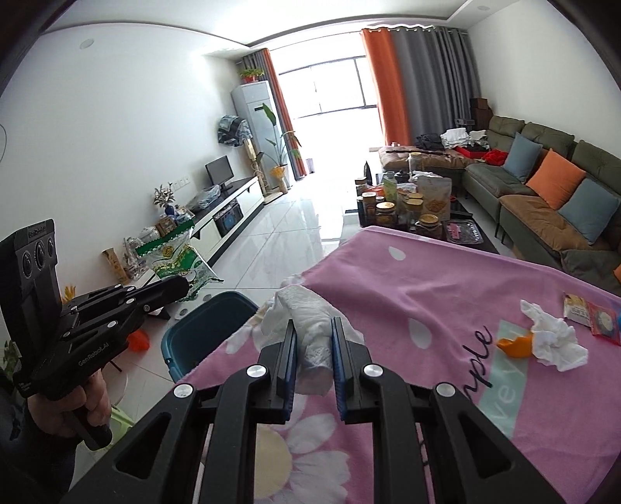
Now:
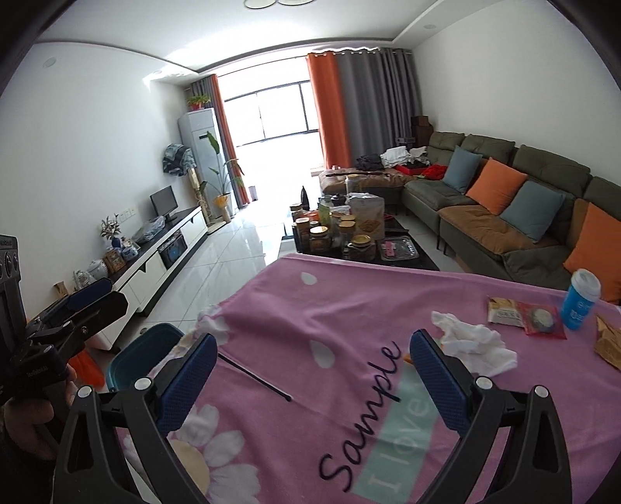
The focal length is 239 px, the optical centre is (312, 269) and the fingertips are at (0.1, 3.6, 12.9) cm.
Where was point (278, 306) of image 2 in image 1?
[369, 280]
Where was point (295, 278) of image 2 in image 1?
[382, 252]
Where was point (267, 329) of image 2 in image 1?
[360, 303]
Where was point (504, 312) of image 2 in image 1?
[577, 310]
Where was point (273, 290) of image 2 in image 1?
[361, 262]
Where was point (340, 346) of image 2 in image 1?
[437, 326]
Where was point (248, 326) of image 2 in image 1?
[338, 299]
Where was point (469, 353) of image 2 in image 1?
[550, 345]
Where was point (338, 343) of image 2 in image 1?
[435, 323]
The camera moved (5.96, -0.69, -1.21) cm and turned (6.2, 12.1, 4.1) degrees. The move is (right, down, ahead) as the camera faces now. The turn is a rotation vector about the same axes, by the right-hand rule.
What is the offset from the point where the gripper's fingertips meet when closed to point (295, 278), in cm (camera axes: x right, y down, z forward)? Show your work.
Same point in image 1: (382, 252)
Lens distortion: too large to triangulate
Depth by eye ≈ 39.0 cm
Right of the camera = (x - centre x) · depth / focal length = (295 - 312) · 39.0 / 239 = -2.8 cm
Down from the camera = (y - centre y) · depth / focal length = (278 - 269) · 39.0 / 239 = 1.5 cm
Offset = (right, down, depth) - fingertips = (-2.8, 1.5, 39.0) - (0.1, 3.6, 12.9) = (-2.9, -2.1, 26.1) cm
Between the fingers? no
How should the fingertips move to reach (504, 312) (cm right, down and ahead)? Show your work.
Same point in image 1: (577, 310)
Lens distortion: too large to triangulate
Depth by eye ≈ 23.1 cm
Right of the camera ≈ 24.9 cm
Down from the camera ≈ 5.6 cm
Offset = (right, down, depth) - fingertips = (24.9, 5.6, 23.1) - (0.1, 3.6, 12.9) = (24.8, 2.0, 10.2) cm
Between the fingers? no
